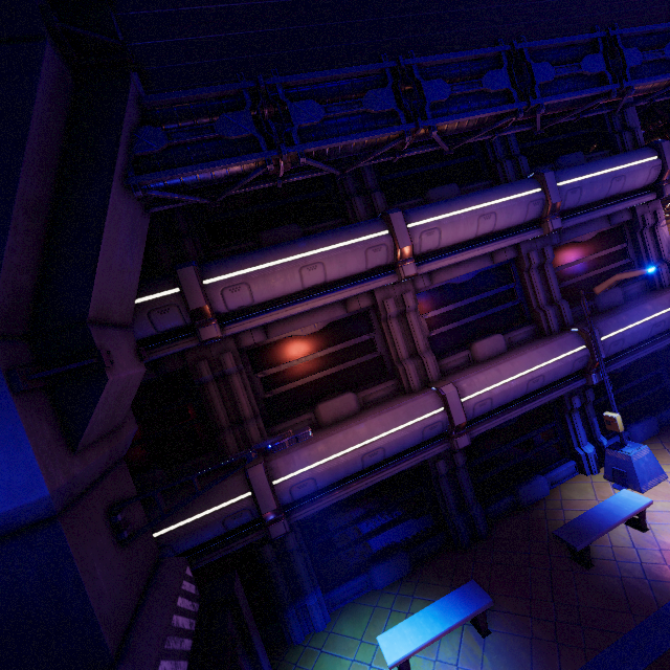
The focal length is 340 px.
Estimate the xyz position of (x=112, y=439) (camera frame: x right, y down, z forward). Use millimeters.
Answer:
(-3536, 1655, 5324)

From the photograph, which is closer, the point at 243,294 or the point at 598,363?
the point at 243,294

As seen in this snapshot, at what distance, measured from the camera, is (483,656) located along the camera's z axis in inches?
262

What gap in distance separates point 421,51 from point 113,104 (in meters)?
7.18

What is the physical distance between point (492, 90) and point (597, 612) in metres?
10.5

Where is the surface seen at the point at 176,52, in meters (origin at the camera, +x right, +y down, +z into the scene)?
(-2.83, -5.03, 5.97)

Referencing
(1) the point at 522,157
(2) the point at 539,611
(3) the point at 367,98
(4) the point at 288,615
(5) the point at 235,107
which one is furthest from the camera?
(1) the point at 522,157

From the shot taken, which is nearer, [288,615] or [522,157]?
[288,615]

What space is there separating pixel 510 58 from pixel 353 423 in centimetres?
828

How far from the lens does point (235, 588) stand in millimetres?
6754

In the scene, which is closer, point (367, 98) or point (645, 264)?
point (367, 98)

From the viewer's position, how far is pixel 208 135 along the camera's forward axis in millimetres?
5070

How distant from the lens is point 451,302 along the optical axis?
10.2 m

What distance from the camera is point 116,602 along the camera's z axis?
14.7 ft

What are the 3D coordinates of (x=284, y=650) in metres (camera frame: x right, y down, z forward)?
(-1.24, 7.70, 8.17)

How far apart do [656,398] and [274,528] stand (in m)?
13.9

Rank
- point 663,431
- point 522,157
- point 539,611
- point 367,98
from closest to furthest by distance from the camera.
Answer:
point 367,98 < point 539,611 < point 522,157 < point 663,431

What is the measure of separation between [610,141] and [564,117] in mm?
6133

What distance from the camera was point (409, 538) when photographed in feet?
31.7

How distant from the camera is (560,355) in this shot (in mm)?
9539

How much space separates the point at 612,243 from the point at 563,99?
737 centimetres

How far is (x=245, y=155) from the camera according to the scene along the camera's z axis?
16.9 feet

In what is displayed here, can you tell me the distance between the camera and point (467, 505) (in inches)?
380
